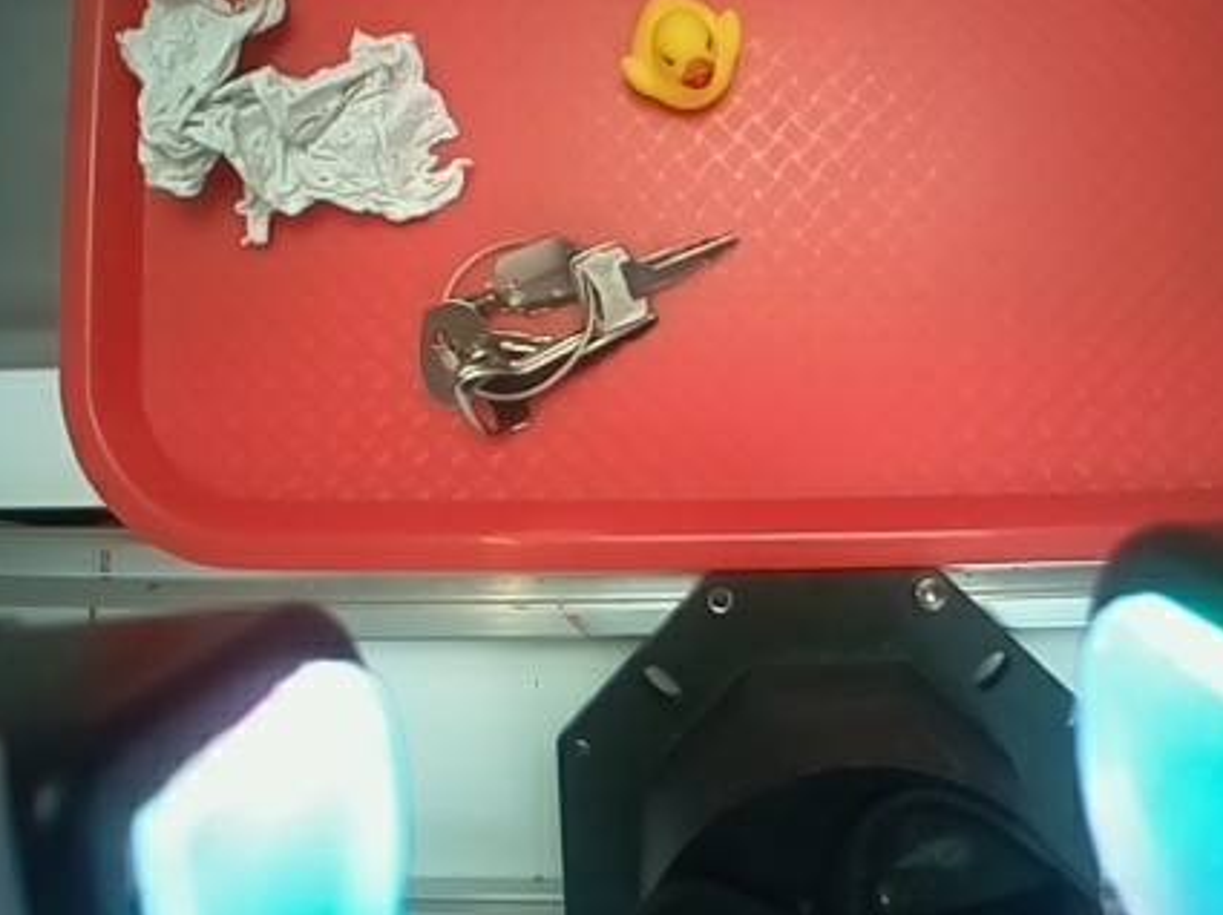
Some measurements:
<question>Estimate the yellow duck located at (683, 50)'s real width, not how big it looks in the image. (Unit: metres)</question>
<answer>0.031</answer>
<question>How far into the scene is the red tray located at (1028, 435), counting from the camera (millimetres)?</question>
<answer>285</answer>
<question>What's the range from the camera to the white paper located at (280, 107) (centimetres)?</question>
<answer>26.0</answer>
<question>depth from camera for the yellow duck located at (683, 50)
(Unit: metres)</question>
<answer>0.267</answer>
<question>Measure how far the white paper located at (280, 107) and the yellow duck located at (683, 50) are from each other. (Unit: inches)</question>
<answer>4.5</answer>
